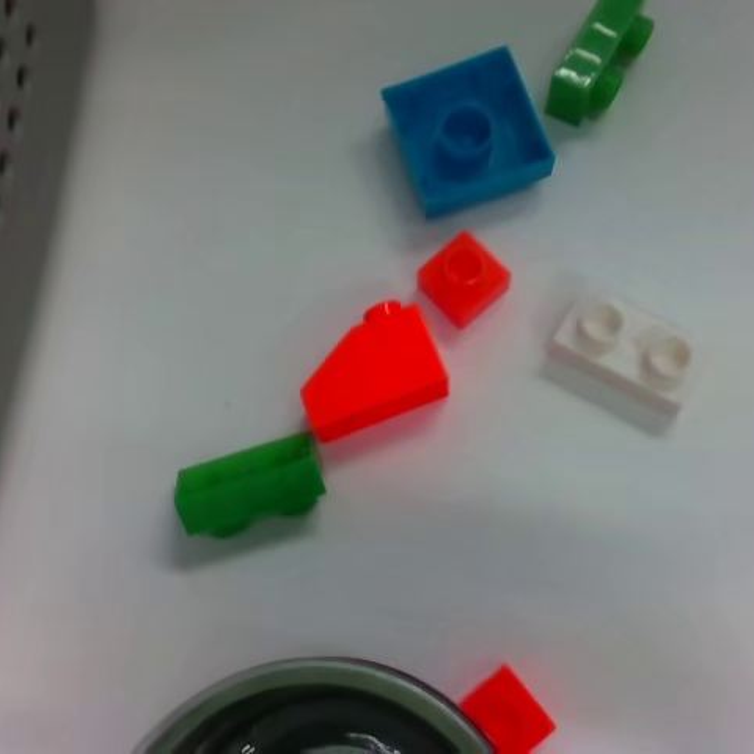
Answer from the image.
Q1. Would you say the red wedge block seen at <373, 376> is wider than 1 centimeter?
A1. yep

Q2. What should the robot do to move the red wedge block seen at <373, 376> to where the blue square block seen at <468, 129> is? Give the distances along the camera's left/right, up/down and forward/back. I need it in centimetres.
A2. right: 2.3 centimeters, up: 5.9 centimeters, forward: 2.0 centimeters

